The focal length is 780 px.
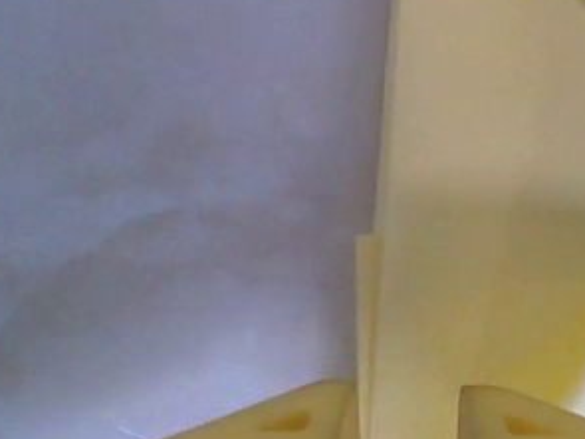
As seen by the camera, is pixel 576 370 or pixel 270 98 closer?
pixel 270 98

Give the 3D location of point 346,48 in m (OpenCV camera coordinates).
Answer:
(0.008, -0.026, 0.118)

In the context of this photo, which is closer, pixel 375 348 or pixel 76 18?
pixel 76 18

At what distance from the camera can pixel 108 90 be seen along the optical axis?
0.110 metres

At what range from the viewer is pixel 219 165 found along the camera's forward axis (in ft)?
0.382

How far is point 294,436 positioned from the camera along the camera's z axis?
0.079 meters

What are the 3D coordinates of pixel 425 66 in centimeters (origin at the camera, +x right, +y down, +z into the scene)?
(2.1, -2.4, 12.1)

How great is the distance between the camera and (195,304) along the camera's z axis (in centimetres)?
11.9

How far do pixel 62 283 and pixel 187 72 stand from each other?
0.034m

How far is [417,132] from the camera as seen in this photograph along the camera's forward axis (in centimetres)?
12.3

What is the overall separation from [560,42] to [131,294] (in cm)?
7.8

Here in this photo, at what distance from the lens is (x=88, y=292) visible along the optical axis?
11.5cm

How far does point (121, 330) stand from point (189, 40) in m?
0.042

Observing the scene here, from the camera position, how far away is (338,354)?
5.02 inches

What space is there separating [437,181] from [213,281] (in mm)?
38

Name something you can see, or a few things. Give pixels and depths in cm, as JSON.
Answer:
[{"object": "paper", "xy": [556, 171], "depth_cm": 13.0}]

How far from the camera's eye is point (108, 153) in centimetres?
11.2
